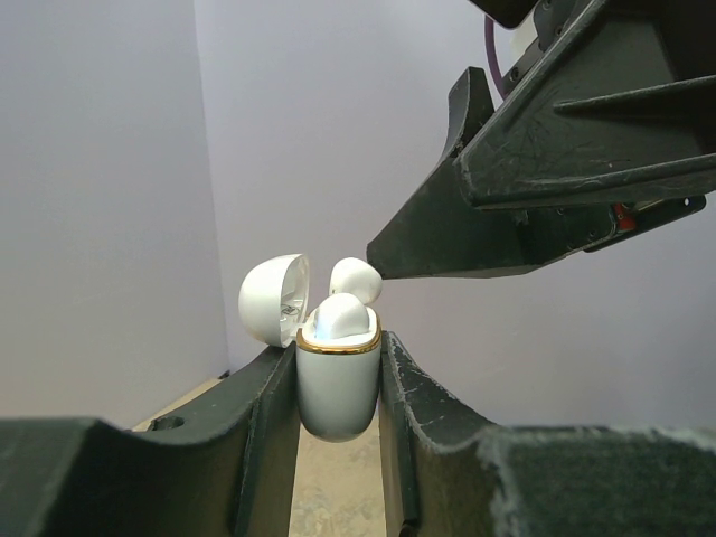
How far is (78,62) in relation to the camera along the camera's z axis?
0.571 metres

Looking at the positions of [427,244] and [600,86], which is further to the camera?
[427,244]

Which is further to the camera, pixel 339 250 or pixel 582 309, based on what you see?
pixel 339 250

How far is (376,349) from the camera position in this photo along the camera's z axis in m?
0.111

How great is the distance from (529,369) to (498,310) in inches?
4.14

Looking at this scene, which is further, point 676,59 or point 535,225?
point 535,225

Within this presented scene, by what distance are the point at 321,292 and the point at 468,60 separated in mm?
440

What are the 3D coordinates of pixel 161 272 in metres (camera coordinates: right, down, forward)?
(-0.347, 0.001, 0.741)

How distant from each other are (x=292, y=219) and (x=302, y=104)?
194 mm

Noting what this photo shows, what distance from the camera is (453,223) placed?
0.169 metres

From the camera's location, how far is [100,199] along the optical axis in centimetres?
62.6

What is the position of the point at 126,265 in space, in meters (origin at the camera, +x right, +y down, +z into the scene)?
(-0.373, -0.010, 0.677)

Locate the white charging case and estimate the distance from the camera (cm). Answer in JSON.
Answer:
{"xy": [333, 393], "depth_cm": 10.8}

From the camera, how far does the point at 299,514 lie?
54.3 centimetres

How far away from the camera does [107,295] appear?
0.655 m

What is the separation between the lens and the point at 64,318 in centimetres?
59.8

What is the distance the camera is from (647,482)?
31mm

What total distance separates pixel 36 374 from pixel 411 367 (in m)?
0.653
